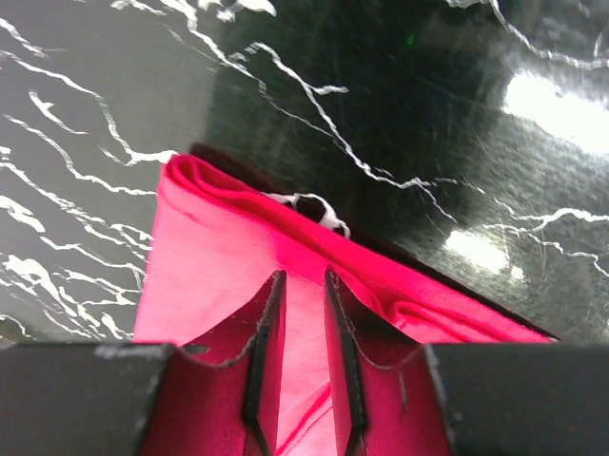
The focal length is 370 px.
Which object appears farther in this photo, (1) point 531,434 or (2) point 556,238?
(2) point 556,238

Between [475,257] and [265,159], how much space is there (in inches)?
3.32

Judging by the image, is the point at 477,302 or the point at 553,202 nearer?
the point at 553,202

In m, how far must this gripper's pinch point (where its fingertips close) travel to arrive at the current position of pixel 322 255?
0.013

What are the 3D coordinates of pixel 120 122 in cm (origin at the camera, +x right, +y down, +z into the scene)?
(-7.8, -4.6, 15.4)

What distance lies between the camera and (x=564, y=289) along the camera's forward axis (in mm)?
128

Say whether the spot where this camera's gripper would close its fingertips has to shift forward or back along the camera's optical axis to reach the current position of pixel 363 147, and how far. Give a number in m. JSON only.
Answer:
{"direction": "back", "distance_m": 0.024}

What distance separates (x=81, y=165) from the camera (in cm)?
17.5

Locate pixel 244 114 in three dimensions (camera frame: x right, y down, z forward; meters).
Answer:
(-0.023, -0.042, 0.133)

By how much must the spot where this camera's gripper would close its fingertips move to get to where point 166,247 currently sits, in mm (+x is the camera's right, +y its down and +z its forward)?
(-65, -12, 27)

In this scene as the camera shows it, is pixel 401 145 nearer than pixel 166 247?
Yes

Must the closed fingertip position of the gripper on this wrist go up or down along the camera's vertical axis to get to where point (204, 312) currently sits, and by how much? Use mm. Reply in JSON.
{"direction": "down", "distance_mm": 24}

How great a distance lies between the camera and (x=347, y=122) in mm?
122

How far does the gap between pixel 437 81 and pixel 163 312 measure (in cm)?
18.6

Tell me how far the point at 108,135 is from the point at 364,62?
0.114 m

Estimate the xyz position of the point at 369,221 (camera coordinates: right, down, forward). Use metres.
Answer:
(0.023, -0.004, 0.139)

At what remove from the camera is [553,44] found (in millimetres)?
94

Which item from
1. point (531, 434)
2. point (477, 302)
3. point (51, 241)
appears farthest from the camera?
point (51, 241)

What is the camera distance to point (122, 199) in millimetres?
178

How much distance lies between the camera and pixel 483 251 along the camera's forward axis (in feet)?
0.428

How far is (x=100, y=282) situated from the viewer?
8.82 inches

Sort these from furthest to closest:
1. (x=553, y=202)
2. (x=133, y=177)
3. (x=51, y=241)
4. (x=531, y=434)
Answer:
(x=51, y=241) → (x=133, y=177) → (x=553, y=202) → (x=531, y=434)

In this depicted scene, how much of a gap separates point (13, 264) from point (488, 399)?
12.01 inches

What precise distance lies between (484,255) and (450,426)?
0.110 m

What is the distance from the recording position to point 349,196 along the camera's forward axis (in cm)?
13.6

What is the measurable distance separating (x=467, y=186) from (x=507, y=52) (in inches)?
1.57

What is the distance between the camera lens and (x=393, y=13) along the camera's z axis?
0.333 feet
